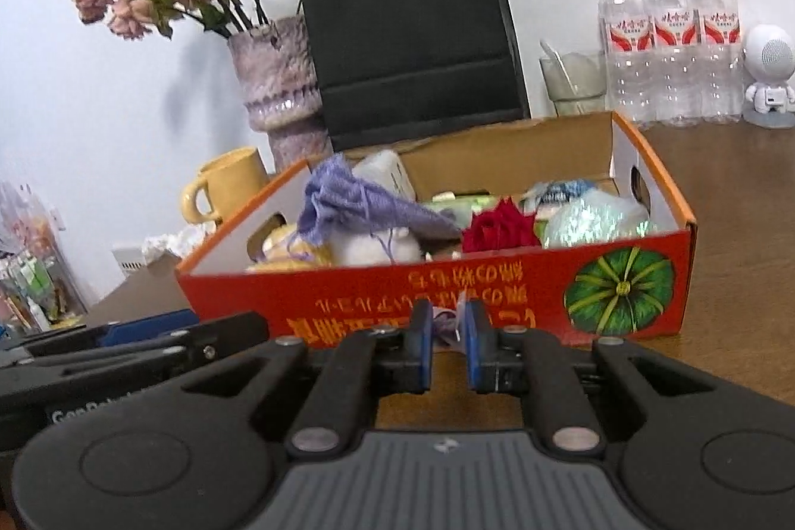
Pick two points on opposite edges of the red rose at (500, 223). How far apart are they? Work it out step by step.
Physical span: about 4.5 cm
Endpoints: (468, 227), (534, 220)
Span in pixels = sqrt((534 - 468)^2 + (227 - 220)^2) = 66 px
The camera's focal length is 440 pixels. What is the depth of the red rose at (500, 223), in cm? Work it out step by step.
Distance = focal length * physical span / span in pixels = 440 * 4.5 / 66 = 30.0 cm
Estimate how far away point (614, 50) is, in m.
0.497
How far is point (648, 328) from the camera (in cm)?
21.8
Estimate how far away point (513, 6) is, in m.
0.553
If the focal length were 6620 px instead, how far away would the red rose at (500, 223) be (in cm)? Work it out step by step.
Distance = focal length * physical span / span in pixels = 6620 * 4.5 / 66 = 451.4 cm
